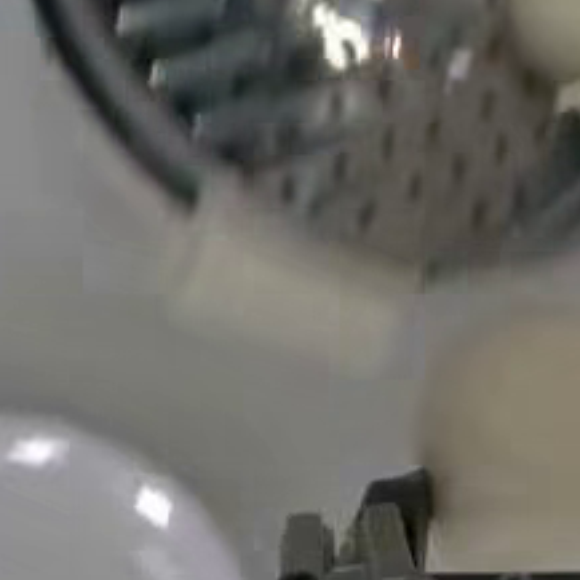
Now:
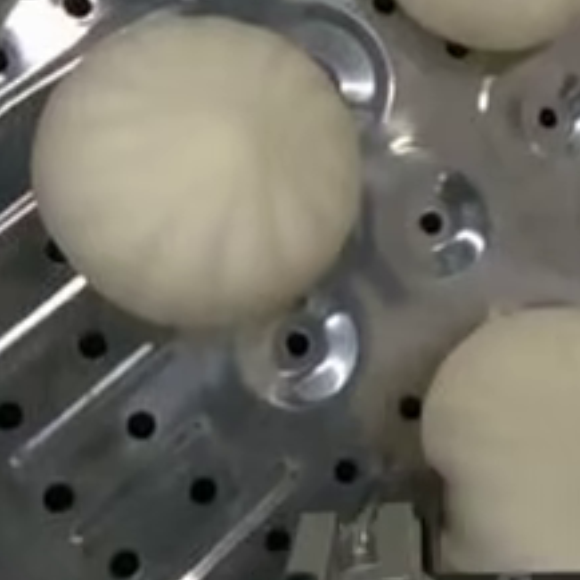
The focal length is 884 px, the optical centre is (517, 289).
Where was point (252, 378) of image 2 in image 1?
out of view
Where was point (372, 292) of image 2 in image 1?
out of view
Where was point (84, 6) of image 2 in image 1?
out of view
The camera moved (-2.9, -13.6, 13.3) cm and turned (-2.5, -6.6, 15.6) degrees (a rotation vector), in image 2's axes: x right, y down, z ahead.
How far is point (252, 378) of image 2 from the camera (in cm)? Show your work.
Match in image 1: out of view, so can't triangulate
Estimated depth ~ 23.3 cm
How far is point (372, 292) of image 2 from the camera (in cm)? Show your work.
Match in image 1: out of view, so can't triangulate
Estimated depth ~ 24.8 cm
